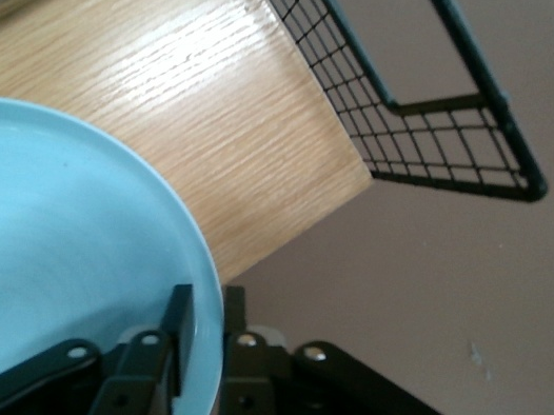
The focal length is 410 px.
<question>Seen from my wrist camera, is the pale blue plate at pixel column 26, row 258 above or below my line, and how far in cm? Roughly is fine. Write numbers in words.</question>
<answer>up by two centimetres</answer>
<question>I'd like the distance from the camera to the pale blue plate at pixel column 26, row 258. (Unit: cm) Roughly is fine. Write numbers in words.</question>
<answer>sixteen centimetres</answer>
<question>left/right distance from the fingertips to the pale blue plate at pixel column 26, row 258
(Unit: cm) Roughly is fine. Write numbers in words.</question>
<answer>left by seven centimetres</answer>
